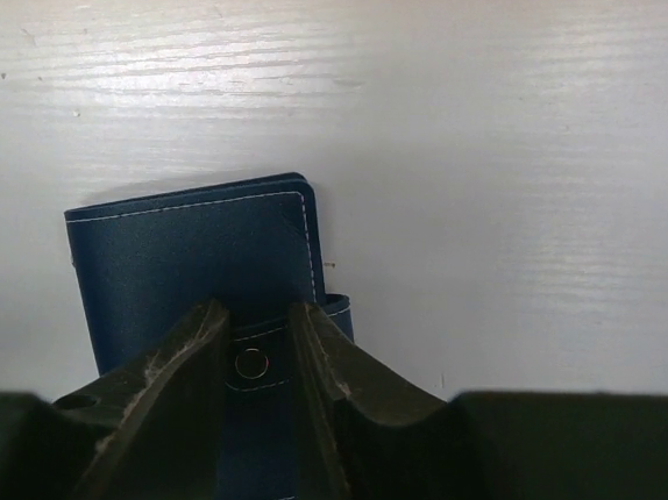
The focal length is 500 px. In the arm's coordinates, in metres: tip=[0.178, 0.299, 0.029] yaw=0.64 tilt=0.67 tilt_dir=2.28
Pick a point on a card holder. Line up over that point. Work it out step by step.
Card holder: at (178, 248)
Where the gripper would land: (258, 309)
Offset right in the image: about -0.023 m
Offset up in the image: about 0.019 m
Image right, in the arm's axes = (cos(yaw), sin(yaw)) = (cos(0.64), sin(0.64)) = (0.802, 0.597)
Image up, in the arm's axes = (-sin(yaw), cos(yaw)) = (-0.597, 0.802)
Move = offset right * image right + offset up * image up = -0.023 * (0.802, 0.597) + 0.019 * (-0.597, 0.802) = (-0.030, 0.002) m
Goal = tip + move = (0.178, 0.299) + (-0.030, 0.002) = (0.148, 0.301) m
Distance to move = sqrt((-0.030)^2 + 0.002^2) = 0.030 m
Already lined up (within 0.02 m)? 0.030 >= 0.02, so no
